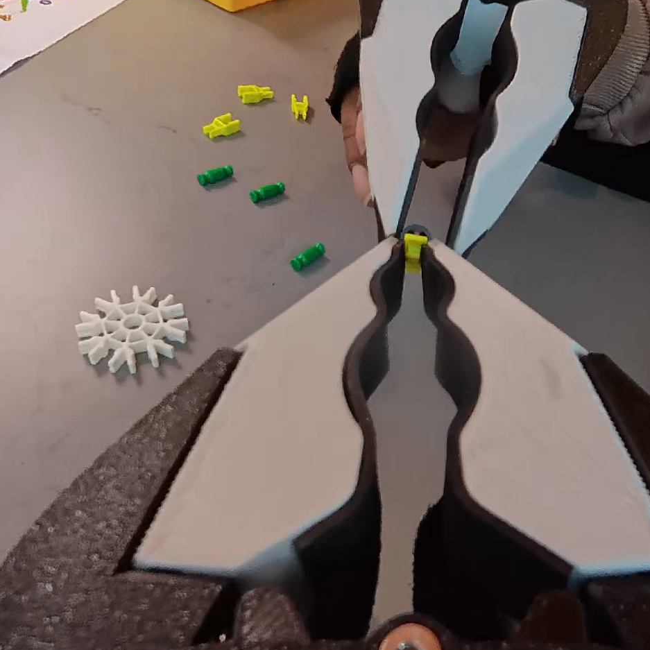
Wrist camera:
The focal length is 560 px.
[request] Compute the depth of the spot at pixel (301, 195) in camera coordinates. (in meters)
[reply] Somewhere near 0.296 m.
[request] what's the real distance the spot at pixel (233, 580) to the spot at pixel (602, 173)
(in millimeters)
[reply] Somewhere around 348 mm.
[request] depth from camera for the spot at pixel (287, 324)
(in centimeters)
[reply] The spot at pixel (287, 324) sits about 10.6 cm away.
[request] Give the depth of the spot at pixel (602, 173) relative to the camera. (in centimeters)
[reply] Looks like 32.9 cm.
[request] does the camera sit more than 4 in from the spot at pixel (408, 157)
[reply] yes
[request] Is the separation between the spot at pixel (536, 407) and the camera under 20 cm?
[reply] yes
